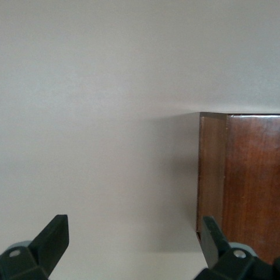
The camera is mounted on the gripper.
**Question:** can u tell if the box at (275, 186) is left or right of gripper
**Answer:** right

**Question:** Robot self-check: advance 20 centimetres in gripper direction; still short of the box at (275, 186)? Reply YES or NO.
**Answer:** YES

